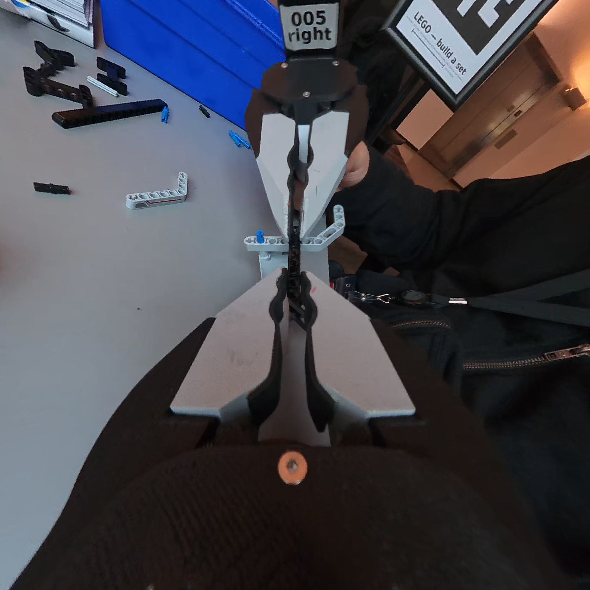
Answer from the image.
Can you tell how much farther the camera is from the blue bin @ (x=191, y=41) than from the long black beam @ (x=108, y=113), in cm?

5.3

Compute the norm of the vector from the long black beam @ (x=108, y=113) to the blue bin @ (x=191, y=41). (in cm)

13.7

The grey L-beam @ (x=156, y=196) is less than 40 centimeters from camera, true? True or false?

True

